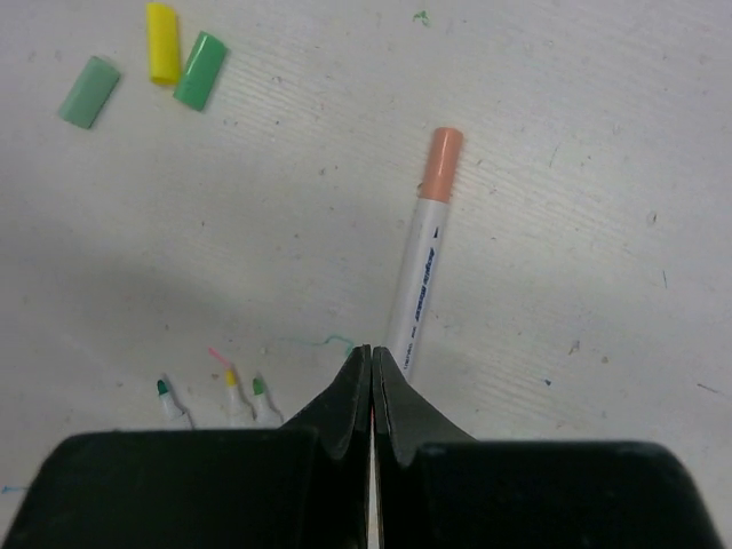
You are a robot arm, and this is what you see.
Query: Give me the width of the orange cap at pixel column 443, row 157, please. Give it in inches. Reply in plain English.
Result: Best guess: 0.5 inches.
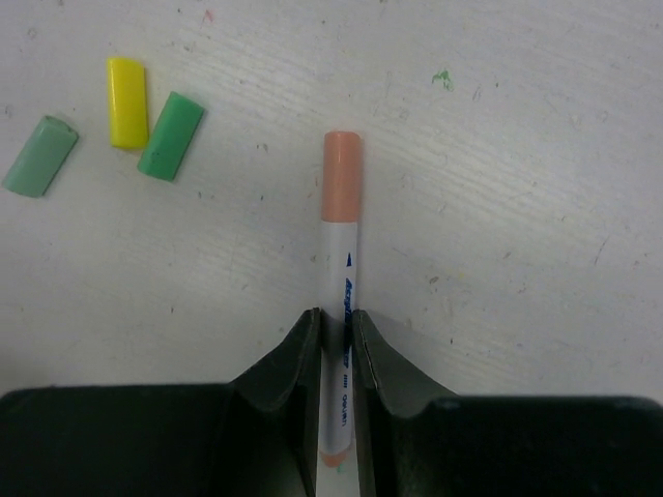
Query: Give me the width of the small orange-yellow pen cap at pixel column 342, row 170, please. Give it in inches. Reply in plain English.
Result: Best guess: 0.5 inches.
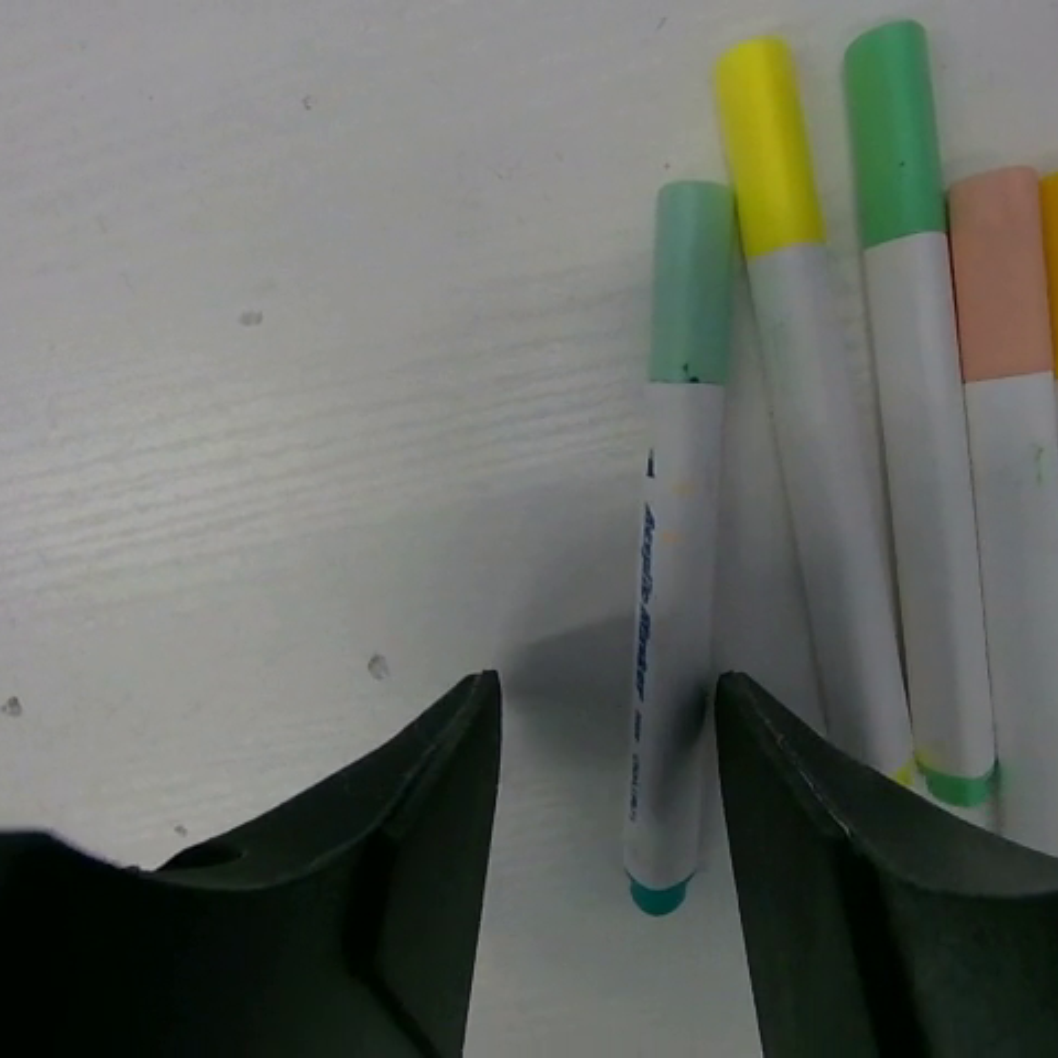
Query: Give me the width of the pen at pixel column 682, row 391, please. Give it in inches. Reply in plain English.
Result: Best guess: 0.5 inches.
